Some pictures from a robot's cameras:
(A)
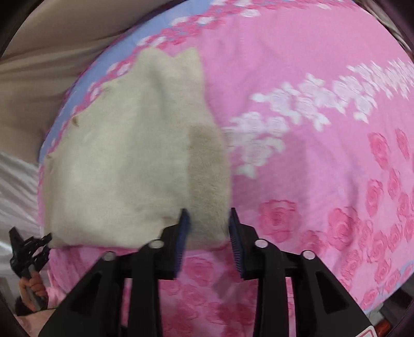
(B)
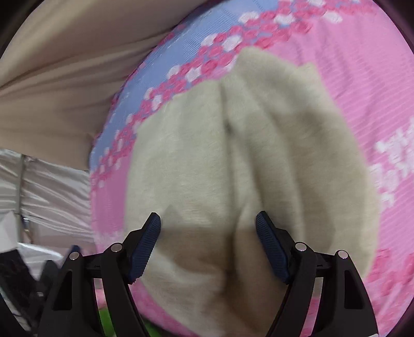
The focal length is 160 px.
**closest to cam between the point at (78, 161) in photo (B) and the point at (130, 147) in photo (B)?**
The point at (130, 147) in photo (B).

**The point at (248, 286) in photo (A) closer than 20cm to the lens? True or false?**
True.

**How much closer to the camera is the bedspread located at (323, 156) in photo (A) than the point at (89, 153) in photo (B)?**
57.3cm.

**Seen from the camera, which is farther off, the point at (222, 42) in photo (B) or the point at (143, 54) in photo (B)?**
The point at (143, 54) in photo (B).

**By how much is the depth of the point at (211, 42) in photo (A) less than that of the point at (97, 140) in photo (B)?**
44.3cm.

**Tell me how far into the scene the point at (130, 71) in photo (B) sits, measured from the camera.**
46.8cm.

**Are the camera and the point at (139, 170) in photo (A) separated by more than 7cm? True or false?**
True.

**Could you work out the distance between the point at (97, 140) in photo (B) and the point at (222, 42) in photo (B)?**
72.5cm.

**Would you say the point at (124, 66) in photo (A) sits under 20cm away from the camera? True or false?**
False.

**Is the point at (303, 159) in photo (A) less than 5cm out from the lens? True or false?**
False.

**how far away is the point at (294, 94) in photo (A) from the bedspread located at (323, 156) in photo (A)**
7.8cm.

